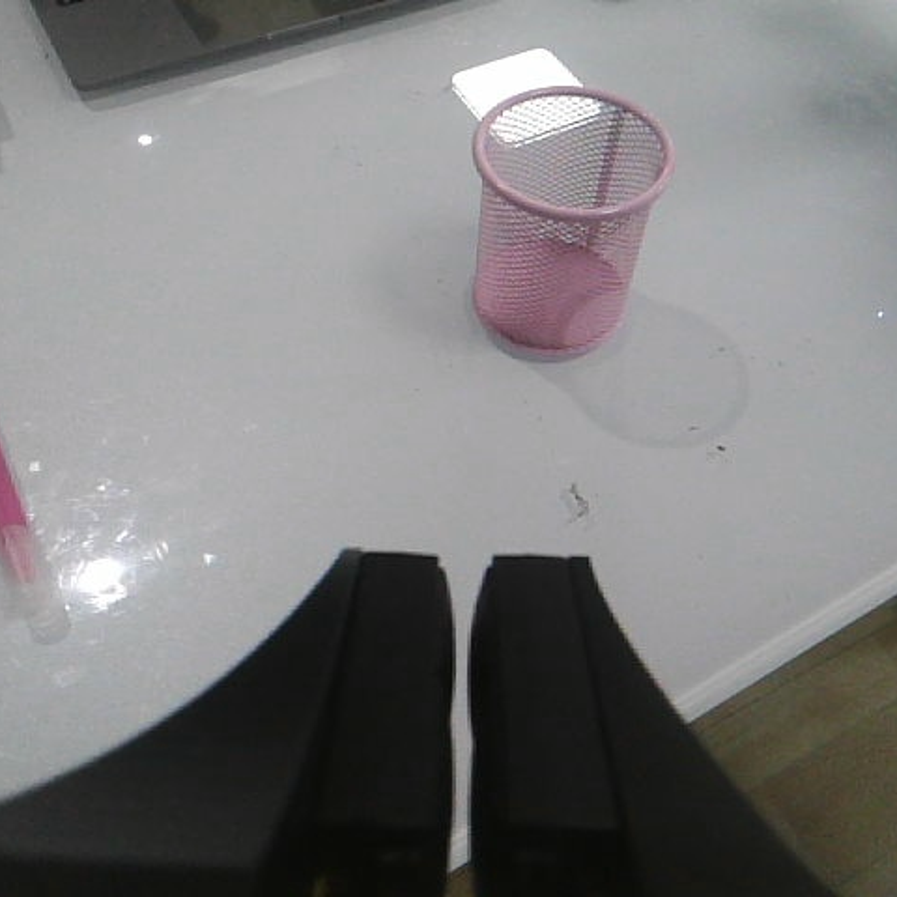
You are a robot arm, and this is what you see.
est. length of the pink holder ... 125 millimeters
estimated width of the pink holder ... 75 millimeters
